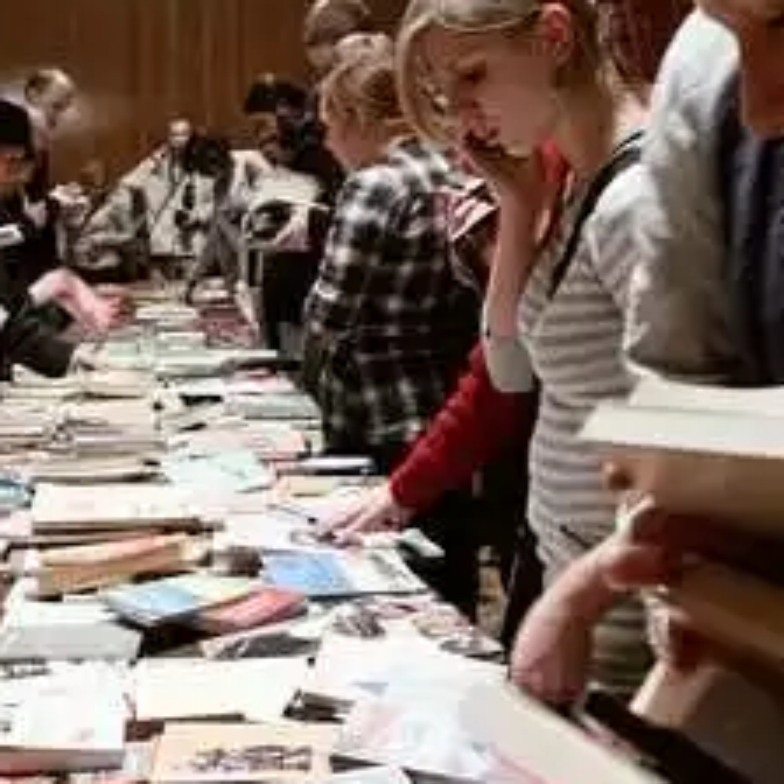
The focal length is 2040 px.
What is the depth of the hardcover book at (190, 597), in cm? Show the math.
Opposite edges: (110, 610), (258, 584)
True size ≈ 18.5 cm
Apparent size = √((258 − 110)² + (610 − 584)²) = 150 px
Distance from the camera = focal length × true size ÷ apparent size = 2040 × 18.5 ÷ 150 = 251.6 cm
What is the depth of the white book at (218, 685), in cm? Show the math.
Opposite edges: (128, 685), (302, 685)
True size ≈ 18.3 cm
Apparent size = 302 − 128 = 174 px
Distance from the camera = focal length × true size ÷ apparent size = 2040 × 18.3 ÷ 174 = 214.6 cm
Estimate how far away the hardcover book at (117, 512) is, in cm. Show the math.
Opposite edges: (29, 512), (202, 507)
True size ≈ 25.7 cm
Apparent size = √((202 − 29)² + (512 − 507)²) = 173 px
Distance from the camera = focal length × true size ÷ apparent size = 2040 × 25.7 ÷ 173 = 303.1 cm
